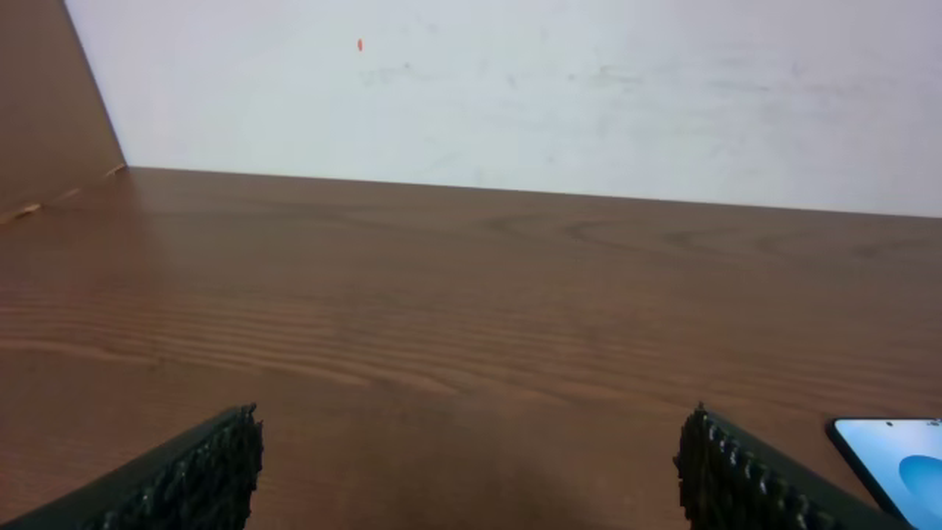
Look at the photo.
Q1. Determine whether the phone is within 10 inches of the end-effector fingertips.
A1. No

